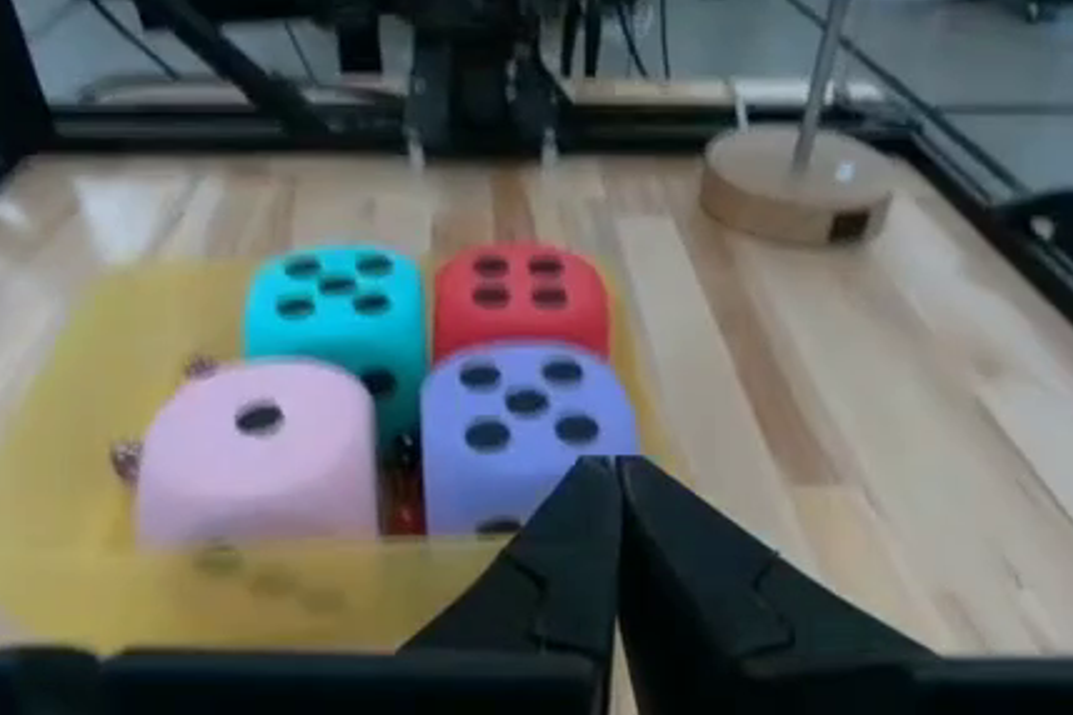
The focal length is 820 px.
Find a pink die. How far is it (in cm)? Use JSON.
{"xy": [261, 436], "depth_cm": 28.8}
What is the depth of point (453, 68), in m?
0.65
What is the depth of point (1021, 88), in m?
3.33
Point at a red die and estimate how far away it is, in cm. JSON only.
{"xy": [521, 291], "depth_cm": 36.6}
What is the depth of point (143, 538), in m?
0.27
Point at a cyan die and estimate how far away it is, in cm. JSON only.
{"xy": [331, 296], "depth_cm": 35.8}
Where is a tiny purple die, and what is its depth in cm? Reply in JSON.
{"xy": [526, 403], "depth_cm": 30.6}
